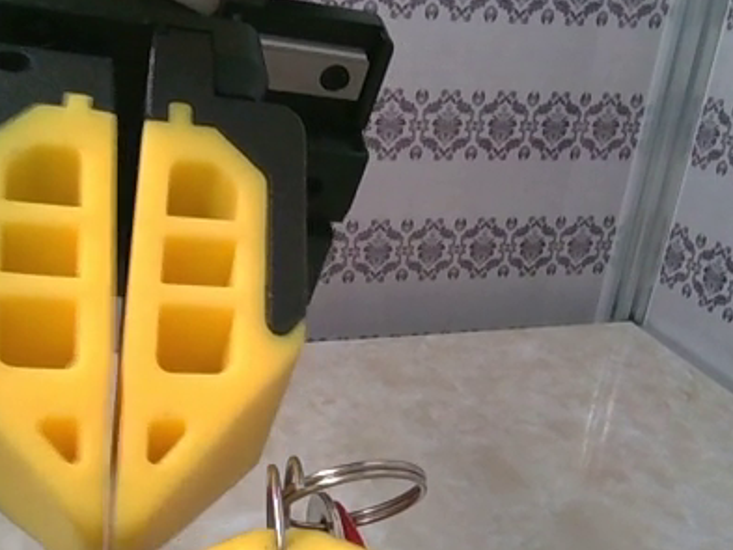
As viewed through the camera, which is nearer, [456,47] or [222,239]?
[222,239]

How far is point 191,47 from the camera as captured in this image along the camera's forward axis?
12.1cm

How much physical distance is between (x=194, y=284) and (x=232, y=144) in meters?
0.023

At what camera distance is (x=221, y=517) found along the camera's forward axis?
47.6 cm

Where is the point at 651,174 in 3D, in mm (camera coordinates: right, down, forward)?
(305, -108, 831)

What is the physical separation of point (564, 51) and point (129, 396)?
2.444 ft

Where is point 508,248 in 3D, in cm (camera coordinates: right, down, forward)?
(15.4, -2.8, 83.3)

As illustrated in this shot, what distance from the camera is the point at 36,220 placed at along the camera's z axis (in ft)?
0.317

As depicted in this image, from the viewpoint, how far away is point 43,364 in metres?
0.100

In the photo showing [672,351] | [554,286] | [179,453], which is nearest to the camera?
[179,453]

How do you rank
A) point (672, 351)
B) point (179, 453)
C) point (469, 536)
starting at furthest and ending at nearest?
point (672, 351)
point (469, 536)
point (179, 453)

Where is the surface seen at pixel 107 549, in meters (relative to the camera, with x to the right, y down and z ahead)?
(-0.033, 0.035, 0.088)

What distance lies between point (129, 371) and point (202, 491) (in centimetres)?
2.0

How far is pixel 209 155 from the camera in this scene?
111mm

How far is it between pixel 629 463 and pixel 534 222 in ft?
1.042

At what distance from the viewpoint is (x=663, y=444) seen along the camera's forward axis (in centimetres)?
61.7

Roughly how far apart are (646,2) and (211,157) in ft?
2.502

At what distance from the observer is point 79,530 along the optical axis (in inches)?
3.36

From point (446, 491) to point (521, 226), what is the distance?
1.244ft

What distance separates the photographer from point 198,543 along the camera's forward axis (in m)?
0.452

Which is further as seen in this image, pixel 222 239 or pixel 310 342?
pixel 310 342

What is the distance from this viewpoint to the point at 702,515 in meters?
0.535

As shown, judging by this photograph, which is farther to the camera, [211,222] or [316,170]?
[316,170]
